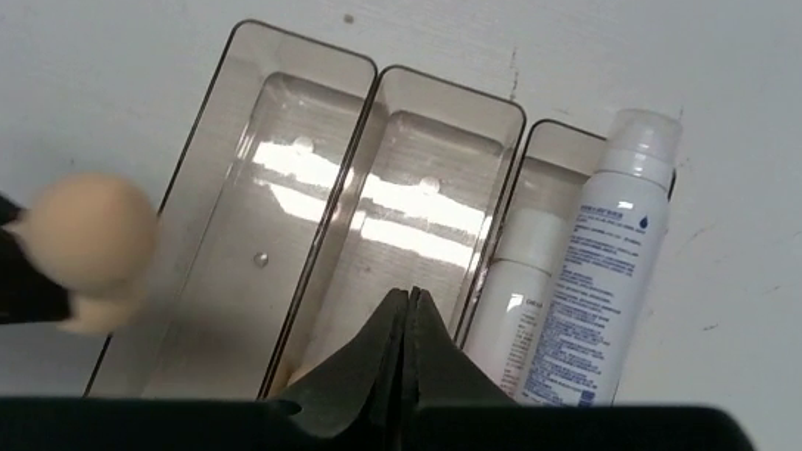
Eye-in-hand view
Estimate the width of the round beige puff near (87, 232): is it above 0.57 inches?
yes

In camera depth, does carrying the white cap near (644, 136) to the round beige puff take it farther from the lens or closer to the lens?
closer

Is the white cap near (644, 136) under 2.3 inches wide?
yes

